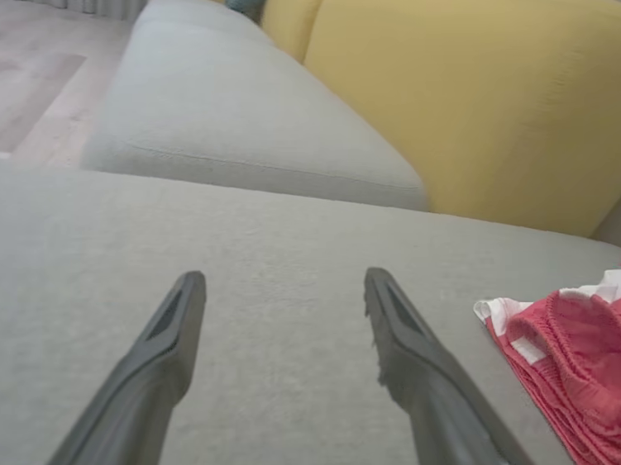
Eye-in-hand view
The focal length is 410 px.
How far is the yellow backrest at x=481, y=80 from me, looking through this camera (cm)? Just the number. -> 69.8
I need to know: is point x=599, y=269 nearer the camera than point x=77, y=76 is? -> Yep.
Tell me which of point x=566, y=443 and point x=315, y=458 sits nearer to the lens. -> point x=315, y=458
